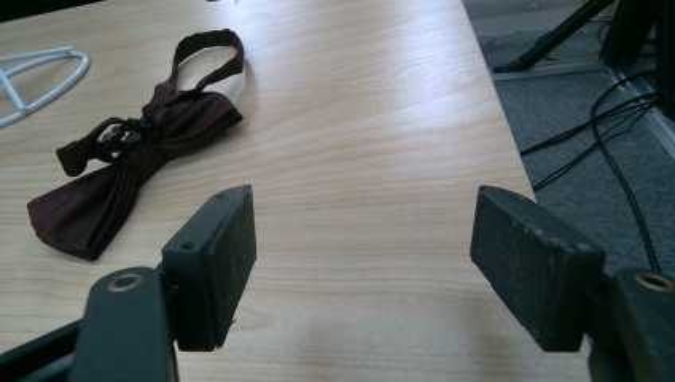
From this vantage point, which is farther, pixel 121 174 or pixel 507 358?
pixel 121 174

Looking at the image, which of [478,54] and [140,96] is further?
[140,96]

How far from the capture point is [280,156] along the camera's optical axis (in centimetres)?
18.7

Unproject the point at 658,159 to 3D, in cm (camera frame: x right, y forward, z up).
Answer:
(81.2, 86.8, 7.7)

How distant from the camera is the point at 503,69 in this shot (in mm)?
1222

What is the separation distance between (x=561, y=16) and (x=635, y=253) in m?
1.098

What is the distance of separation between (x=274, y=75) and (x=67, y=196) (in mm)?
146

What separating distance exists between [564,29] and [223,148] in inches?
50.72

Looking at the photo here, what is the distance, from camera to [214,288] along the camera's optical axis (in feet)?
0.232

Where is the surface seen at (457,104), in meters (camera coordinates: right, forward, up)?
(0.065, 0.185, 0.046)

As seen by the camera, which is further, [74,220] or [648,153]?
[648,153]

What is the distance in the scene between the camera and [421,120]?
0.601 feet

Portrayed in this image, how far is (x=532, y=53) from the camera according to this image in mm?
1168

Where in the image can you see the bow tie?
(120, 174)

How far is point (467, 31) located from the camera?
0.232 m

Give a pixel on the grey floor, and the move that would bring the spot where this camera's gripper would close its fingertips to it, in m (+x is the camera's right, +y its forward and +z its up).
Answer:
[573, 96], offset (0.735, 0.965, 0.303)

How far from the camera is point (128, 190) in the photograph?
0.603ft

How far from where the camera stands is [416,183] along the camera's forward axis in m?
0.156

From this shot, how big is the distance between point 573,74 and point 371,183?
1.310 metres
